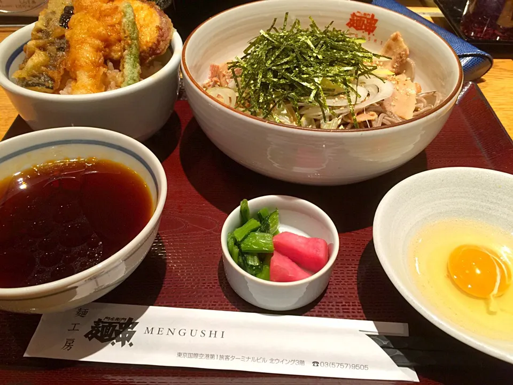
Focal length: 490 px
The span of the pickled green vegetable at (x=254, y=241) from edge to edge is 3cm.
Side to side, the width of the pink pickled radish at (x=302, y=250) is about 2cm.
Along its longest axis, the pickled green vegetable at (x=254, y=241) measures 5cm.
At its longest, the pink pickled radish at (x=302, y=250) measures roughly 4cm.
